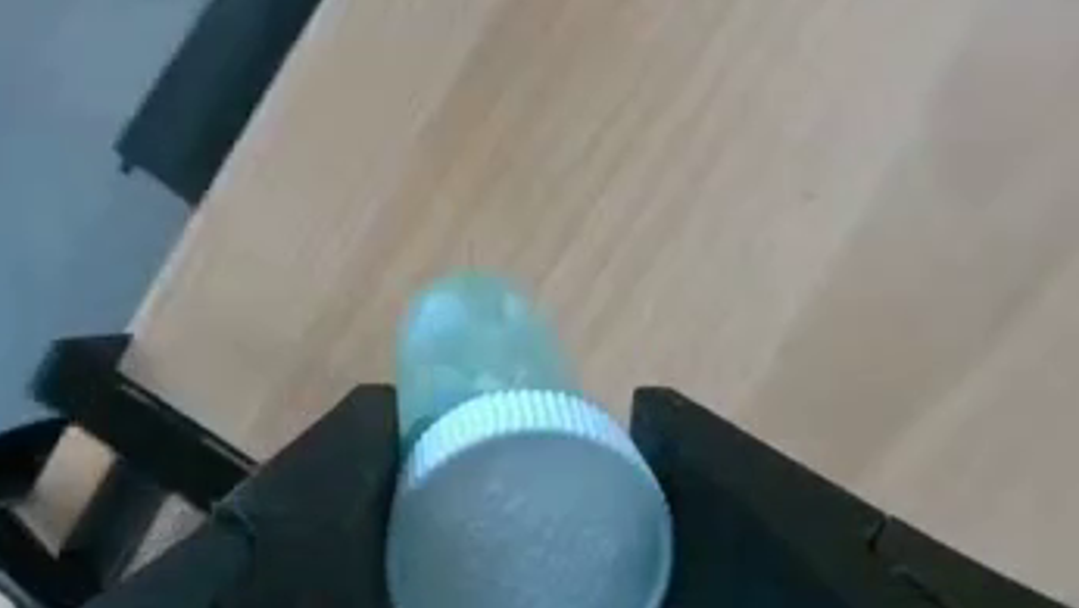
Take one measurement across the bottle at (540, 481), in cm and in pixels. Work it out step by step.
Physical size ≈ 2.2 cm
Edges: (400, 481), (656, 481)
Size in the image = 656 − 400 = 256 px
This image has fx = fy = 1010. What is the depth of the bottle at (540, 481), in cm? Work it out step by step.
Distance = focal length × physical size ÷ size in the image = 1010 × 2.2 ÷ 256 = 8.7 cm
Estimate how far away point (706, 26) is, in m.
0.20
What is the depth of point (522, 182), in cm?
20.3
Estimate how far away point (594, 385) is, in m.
0.20
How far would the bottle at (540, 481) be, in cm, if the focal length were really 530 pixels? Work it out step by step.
Distance = focal length × physical size ÷ size in the image = 530 × 2.2 ÷ 256 = 4.6 cm
